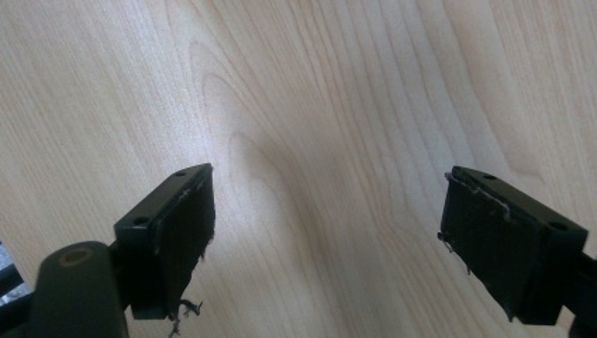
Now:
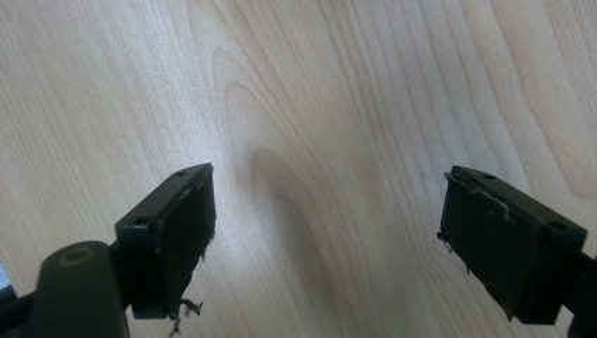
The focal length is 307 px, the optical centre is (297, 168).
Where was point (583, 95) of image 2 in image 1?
[521, 82]
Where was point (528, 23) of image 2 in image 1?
[474, 17]
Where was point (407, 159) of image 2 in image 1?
[367, 141]
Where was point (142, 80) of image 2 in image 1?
[125, 71]
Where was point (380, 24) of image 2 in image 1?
[342, 18]
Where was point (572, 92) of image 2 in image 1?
[512, 79]
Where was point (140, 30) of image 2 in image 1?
[120, 23]
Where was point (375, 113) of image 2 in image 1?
[338, 99]
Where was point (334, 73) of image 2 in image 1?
[301, 63]
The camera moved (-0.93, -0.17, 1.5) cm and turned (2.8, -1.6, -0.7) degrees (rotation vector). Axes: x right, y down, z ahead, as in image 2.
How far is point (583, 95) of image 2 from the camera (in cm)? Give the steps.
In image 1: (521, 82)
Lens distortion: small
Without the rotation = (521, 82) rotated by (-2.8, 1.6, 0.7) degrees = (532, 99)
Parallax in x = 532 - 583 = -51 px
Pixels from centre = 532 - 297 = 235 px
Depth = (focal length * move right - pixels from centre * move ahead) / parallax = (307 * (-0.93) - 235 * 1.5) / (-51) = (-285.51 - 352.5) / (-51) = -638.01 / (-51) = 12.5 cm
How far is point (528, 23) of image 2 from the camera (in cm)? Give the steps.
In image 1: (474, 17)
Lens distortion: small
Without the rotation = (474, 17) rotated by (-2.8, 1.6, 0.7) degrees = (483, 35)
Parallax in x = 483 - 528 = -45 px
Pixels from centre = 483 - 297 = 186 px
Depth = (focal length * move right - pixels from centre * move ahead) / parallax = (307 * (-0.93) - 186 * 1.5) / (-45) = (-285.51 - 279) / (-45) = -564.51 / (-45) = 12.5 cm
